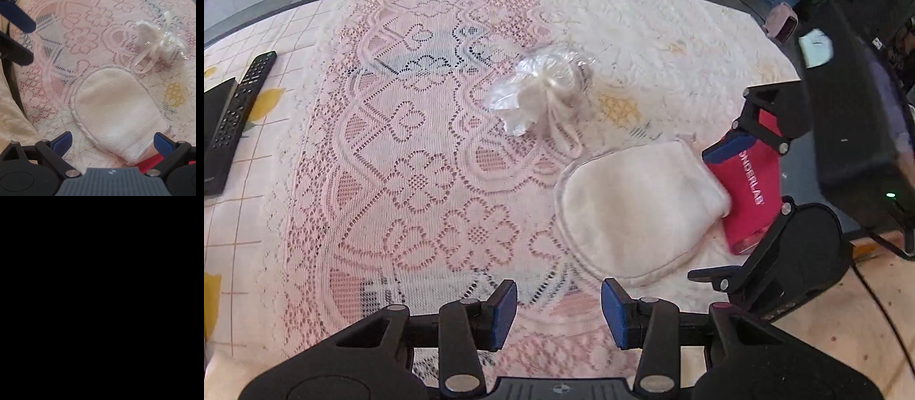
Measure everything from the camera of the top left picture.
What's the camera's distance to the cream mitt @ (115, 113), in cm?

The depth of the cream mitt @ (115, 113) is 20.8 centimetres.

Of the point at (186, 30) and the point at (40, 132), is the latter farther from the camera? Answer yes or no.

No.

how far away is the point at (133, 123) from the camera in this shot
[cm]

In this image, the depth of the point at (133, 123) is roughly 19.5 centimetres.

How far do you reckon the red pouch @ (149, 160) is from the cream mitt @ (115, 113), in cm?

The 3D distance between the red pouch @ (149, 160) and the cream mitt @ (115, 113) comes to 9.7 centimetres.

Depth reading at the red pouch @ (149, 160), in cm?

The distance between the camera and the red pouch @ (149, 160) comes out to 19.4 centimetres.

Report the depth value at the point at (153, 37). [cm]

The point at (153, 37) is at a depth of 19.3 centimetres.

